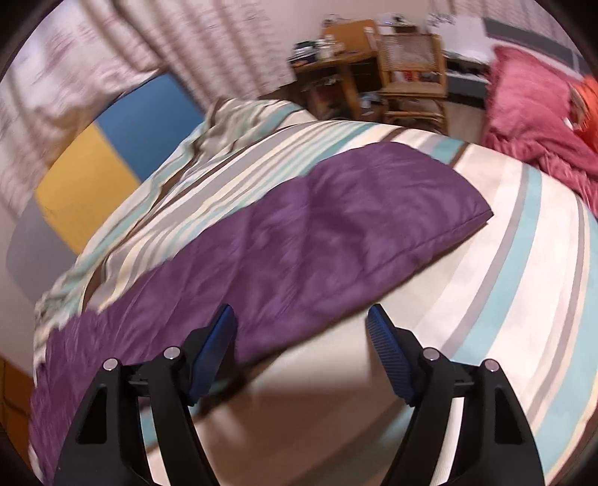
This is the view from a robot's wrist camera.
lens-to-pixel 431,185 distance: 0.151 metres
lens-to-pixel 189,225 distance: 0.258 metres
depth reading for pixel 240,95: 0.950 metres
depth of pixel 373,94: 1.275 metres
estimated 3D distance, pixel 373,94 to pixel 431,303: 1.670 metres
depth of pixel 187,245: 0.224 metres
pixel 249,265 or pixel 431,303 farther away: Pixel 249,265
